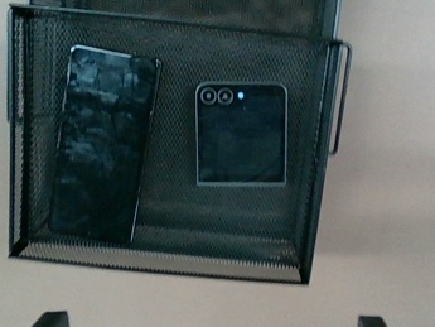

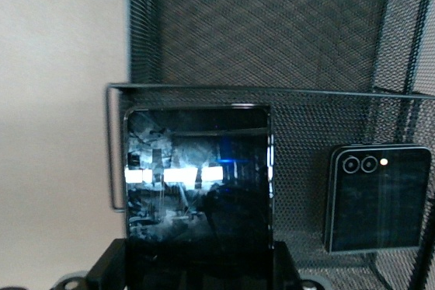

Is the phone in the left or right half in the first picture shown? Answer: left
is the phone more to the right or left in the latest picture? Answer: right
